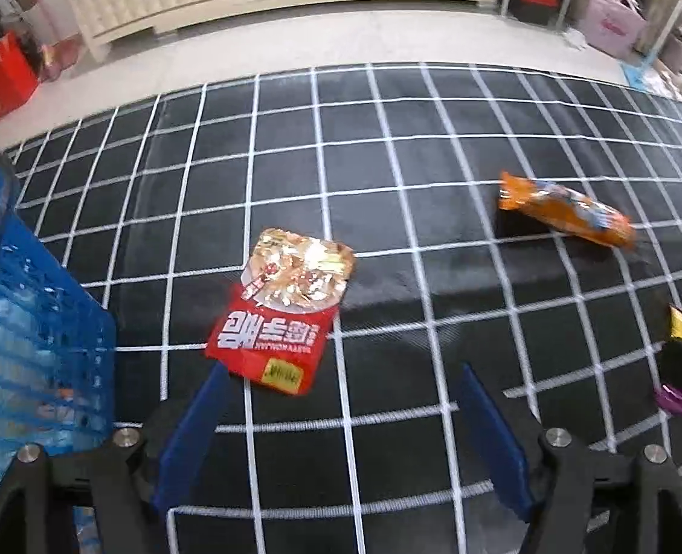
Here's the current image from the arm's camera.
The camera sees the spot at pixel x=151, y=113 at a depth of 28.7 centimetres.
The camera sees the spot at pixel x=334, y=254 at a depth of 21.5 centimetres.
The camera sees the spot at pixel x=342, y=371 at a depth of 18.8 centimetres.
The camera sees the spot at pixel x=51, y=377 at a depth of 12.2 centimetres.
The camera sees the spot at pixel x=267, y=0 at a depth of 108.6 centimetres.
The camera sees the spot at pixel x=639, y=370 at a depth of 17.5 centimetres.
